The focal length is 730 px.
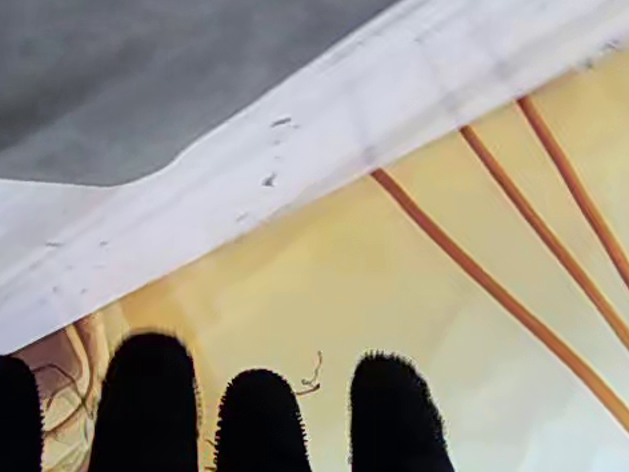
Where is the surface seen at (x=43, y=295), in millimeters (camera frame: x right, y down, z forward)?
(-158, 35, 412)

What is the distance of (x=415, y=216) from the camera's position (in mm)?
589

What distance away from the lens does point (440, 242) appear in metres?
0.58

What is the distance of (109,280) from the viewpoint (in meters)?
0.46

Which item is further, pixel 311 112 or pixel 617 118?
pixel 617 118

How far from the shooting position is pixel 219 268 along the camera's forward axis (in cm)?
54.8

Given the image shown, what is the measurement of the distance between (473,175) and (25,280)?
37.7cm

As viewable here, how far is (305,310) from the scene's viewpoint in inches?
21.34

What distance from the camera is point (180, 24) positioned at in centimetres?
21.6

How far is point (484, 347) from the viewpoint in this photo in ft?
1.79

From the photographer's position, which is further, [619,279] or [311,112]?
[619,279]

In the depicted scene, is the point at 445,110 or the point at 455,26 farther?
the point at 445,110

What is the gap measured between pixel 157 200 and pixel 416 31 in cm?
15.0

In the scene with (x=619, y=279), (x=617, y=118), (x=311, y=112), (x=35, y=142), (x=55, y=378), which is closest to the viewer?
(x=35, y=142)

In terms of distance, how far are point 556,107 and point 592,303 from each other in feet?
0.59

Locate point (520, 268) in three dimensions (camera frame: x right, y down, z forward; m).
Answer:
(0.159, 0.027, 0.579)

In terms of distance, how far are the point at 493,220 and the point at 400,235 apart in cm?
7.8

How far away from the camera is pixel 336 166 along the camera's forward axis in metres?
0.53

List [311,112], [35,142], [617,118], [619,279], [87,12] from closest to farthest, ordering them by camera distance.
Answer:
[87,12] → [35,142] → [311,112] → [619,279] → [617,118]

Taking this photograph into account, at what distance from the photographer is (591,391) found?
0.55 m

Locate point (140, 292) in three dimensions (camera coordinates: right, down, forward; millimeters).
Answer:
(-130, 43, 534)

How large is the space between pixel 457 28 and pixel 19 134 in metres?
0.24

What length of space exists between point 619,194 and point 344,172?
0.784ft
